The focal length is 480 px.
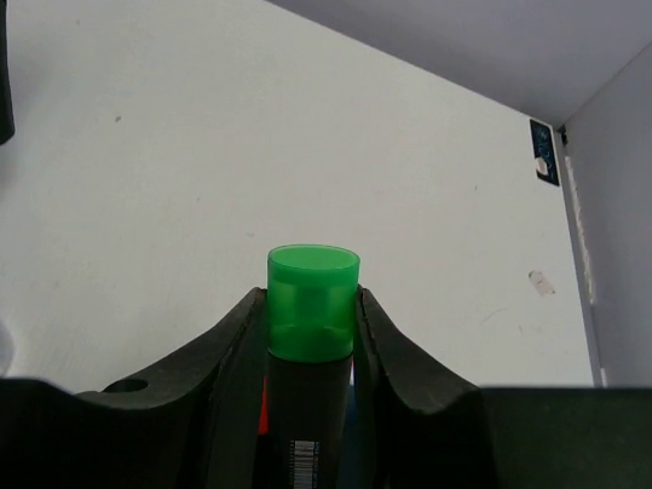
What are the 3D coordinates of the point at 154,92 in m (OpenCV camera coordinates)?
(-0.158, -0.140, 0.437)

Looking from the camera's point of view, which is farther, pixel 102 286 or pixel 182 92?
pixel 182 92

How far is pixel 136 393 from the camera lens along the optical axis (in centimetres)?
6.8

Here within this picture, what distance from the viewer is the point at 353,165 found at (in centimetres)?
48.1

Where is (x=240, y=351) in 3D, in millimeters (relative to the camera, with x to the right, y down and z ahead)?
(-17, 21, 93)

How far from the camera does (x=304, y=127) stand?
1.580 ft

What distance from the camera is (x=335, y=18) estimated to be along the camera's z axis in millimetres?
618

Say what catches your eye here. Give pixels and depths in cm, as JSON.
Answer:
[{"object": "green-capped highlighter", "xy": [315, 294], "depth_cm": 12.9}]

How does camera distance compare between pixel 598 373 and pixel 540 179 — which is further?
pixel 540 179

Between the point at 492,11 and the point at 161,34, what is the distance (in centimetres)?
39.5

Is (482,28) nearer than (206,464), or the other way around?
(206,464)

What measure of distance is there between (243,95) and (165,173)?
12.9 cm

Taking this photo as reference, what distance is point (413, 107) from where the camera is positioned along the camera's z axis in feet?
1.841

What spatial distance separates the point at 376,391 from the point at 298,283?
0.060 m

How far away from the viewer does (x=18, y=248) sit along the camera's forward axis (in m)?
0.328

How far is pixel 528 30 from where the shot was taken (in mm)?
595

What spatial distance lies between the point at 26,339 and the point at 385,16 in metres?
0.540

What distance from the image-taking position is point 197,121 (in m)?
0.438
